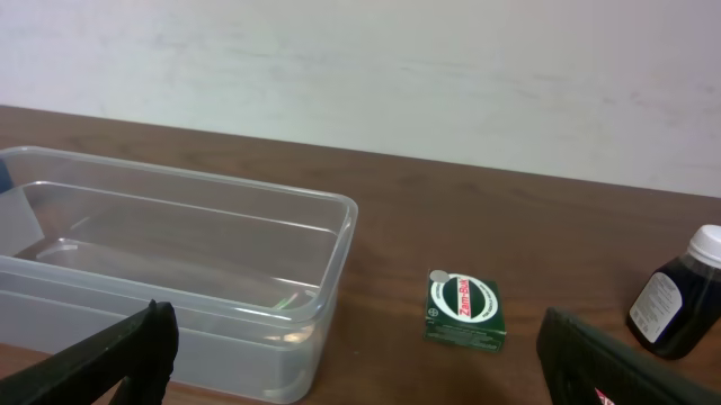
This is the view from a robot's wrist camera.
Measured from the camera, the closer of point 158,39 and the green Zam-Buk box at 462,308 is the green Zam-Buk box at 462,308.
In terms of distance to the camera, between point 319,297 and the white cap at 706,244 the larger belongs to the white cap at 706,244.
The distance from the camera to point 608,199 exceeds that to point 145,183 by 21.6 cm.
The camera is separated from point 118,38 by 57.9 cm.
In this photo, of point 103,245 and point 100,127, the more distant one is point 100,127.
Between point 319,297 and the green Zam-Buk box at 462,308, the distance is 13.7 cm.
